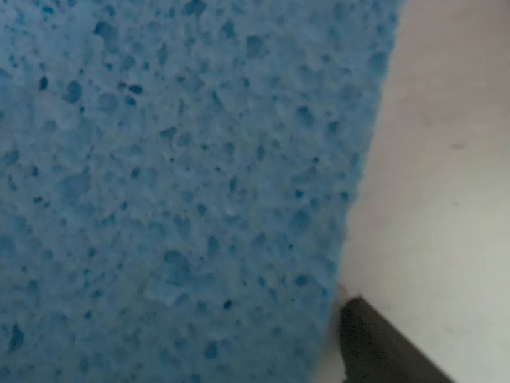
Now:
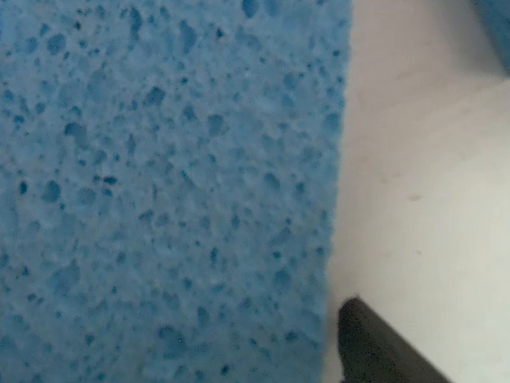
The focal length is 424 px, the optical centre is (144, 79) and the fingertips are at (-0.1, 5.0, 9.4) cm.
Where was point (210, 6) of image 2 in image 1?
out of view
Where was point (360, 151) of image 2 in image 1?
[404, 93]
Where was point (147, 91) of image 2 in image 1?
[187, 0]
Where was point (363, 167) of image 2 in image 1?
[406, 108]
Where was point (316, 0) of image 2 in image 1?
out of view
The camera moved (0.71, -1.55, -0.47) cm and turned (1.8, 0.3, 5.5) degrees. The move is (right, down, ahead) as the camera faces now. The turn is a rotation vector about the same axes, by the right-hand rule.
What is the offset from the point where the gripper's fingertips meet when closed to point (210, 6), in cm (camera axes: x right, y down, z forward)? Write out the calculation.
In image 1: out of view, so can't triangulate
Depth ≈ 7.7 cm
Right of the camera = (x − centre x) × depth / focal length = (210 − 144) × 7.7 / 424 = 1.2 cm
Down from the camera = (y − centre y) × depth / focal length = (6 − 79) × 7.7 / 424 = -1.3 cm
Offset = (right, down, depth) − fingertips = (1.2, -1.3, 7.7) − (-0.1, 5.0, 9.4) = (1.3, -6.3, -1.7) cm
Would closing now pinch that exact spot? no
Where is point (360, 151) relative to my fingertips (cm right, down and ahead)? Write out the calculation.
In image 1: (404, 93)
Lens distortion: small
Corrected for the turn = (404, 93) rotated by (-1.8, -0.3, -5.5) degrees = (402, 81)
Shift in y = 81 − 151 = -70 px
Pixels from centre = 81 − 79 = 2 px
Depth = (focal length × move down − pixels from centre × move ahead) / shift = (424 × (-1.55) − 2 × (-0.47)) / (-70) = (-657.2 − (-0.94)) / (-70) = -656.26 / (-70) = 9.4 cm
Right of the camera = (x − centre x) × depth / focal length = (360 − 144) × 9.4 / 424 = 4.8 cm
Down from the camera = (y − centre y) × depth / focal length = (151 − 79) × 9.4 / 424 = 1.6 cm
Offset = (right, down, depth) − fingertips = (4.8, 1.6, 9.4) − (-0.1, 5.0, 9.4) = (4.9, -3.4, 0.0) cm
Would closing now pinch that exact spot? no
